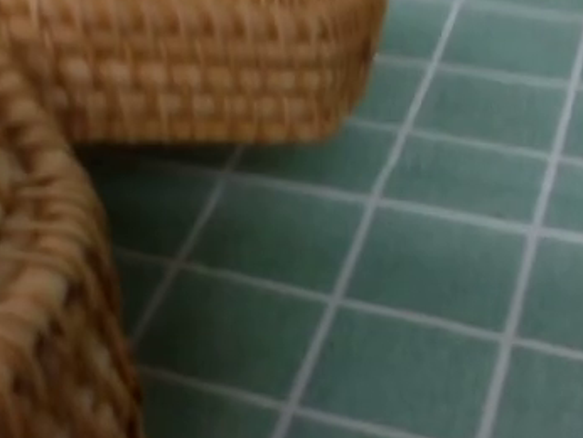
Check: pixel (x=231, y=295) nearer than 200 mm to camera? -> No
What's the distance from my viewpoint to pixel (x=443, y=49) in mm? Reply in plain English. -> It's 387 mm away.
Tell me how far into the scene pixel (x=228, y=433) sits, measured from the camera. Use mm. Reply in plain English. -> Maybe 259 mm.
How far away does pixel (x=400, y=423) sit from the point where this was shot in mm? Reply in plain English. -> It's roughly 263 mm from the lens.
Distance of pixel (x=344, y=344) from the lens in mm? Reply in plain English. -> Somewhere near 282 mm.
